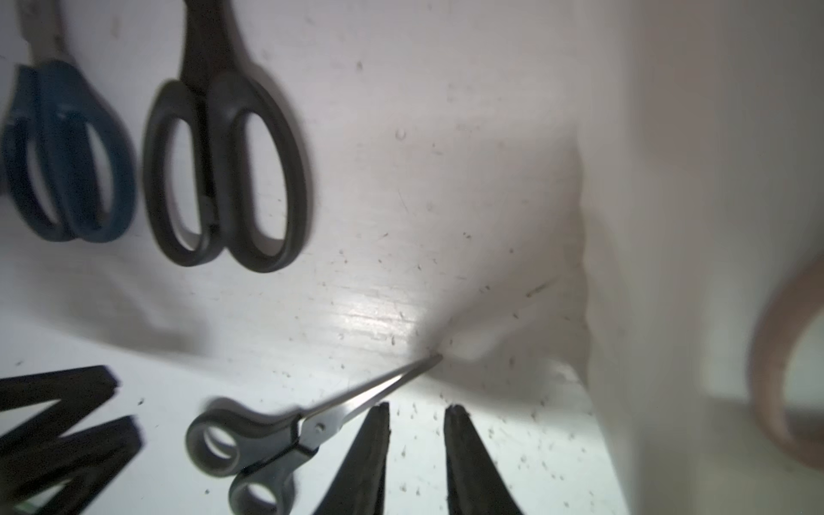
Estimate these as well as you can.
Find the left/right offset of the black scissors @ (213, 95) relative to the tips of the gripper. Answer in centimeters.
Answer: 6.7 to the left
Determine if the end effector, advanced 1.9cm along its pointing direction, would still be short of the black scissors @ (213, 95). Reply YES or NO.
Answer: YES
quick one: wrist camera frame, up or down for the fingers to point at the black scissors @ (213, 95)
Answer: up
